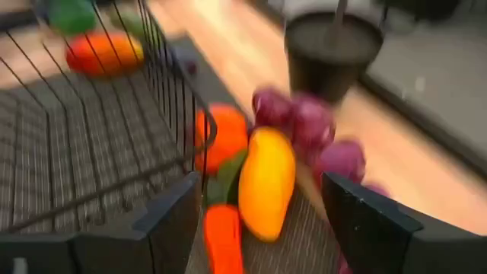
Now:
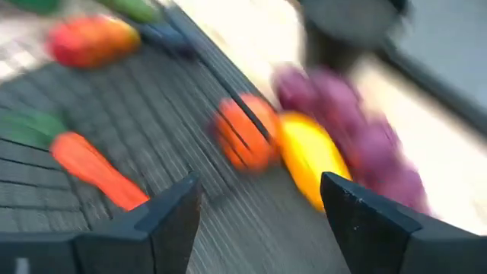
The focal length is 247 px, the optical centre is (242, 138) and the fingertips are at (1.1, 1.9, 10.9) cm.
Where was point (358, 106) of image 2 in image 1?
[330, 128]
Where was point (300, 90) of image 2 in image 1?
[275, 107]
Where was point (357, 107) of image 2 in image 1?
[329, 129]
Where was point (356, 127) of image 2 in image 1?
[322, 145]
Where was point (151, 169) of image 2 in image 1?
[126, 168]
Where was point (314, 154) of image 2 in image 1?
[277, 166]
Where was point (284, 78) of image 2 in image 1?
[260, 94]
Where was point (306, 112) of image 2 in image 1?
[278, 128]
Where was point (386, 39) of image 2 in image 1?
[369, 68]
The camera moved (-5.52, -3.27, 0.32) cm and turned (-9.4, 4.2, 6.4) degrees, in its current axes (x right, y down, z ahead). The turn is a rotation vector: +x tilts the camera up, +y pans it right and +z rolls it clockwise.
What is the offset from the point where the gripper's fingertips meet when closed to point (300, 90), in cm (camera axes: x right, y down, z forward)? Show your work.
In image 1: (275, 107)
Lens distortion: small
Without the rotation = (275, 107) rotated by (9.4, -4.2, -6.4) degrees = (252, 62)
Disparity in x = 252 - 300 = -48 px
Pixels from centre = 252 - 242 = 10 px
Depth = (focal length × move right - pixels from centre × move ahead) / disparity = (247 × (-5.52) - 10 × 0.32) / (-48) = (-1363.44 - 3.2) / (-48) = -1366.64 / (-48) = 28.5 cm
Right of the camera ≈ 6.8 cm
Down from the camera ≈ -5.5 cm
Offset = (right, down, depth) - fingertips = (6.8, -5.5, 28.5) - (1.1, 1.9, 10.9) = (5.7, -7.4, 17.6) cm
Would closing now pinch that exact spot? no
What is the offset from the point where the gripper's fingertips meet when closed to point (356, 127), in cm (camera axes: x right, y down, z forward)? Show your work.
In image 1: (322, 145)
Lens distortion: small
Without the rotation = (322, 145) rotated by (9.4, -4.2, -6.4) degrees = (301, 97)
Disparity in x = 301 - 356 = -55 px
Pixels from centre = 301 - 242 = 59 px
Depth = (focal length × move right - pixels from centre × move ahead) / disparity = (247 × (-5.52) - 59 × 0.32) / (-55) = (-1363.44 - 18.88) / (-55) = -1382.32 / (-55) = 25.1 cm
Right of the camera = (x - centre x) × depth / focal length = (356 - 242) × 25.1 / 247 = 11.6 cm
Down from the camera = (y - centre y) × depth / focal length = (127 - 138) × 25.1 / 247 = -1.1 cm
Offset = (right, down, depth) - fingertips = (11.6, -1.1, 25.1) - (1.1, 1.9, 10.9) = (10.5, -3.0, 14.2) cm
Would closing now pinch that exact spot? no
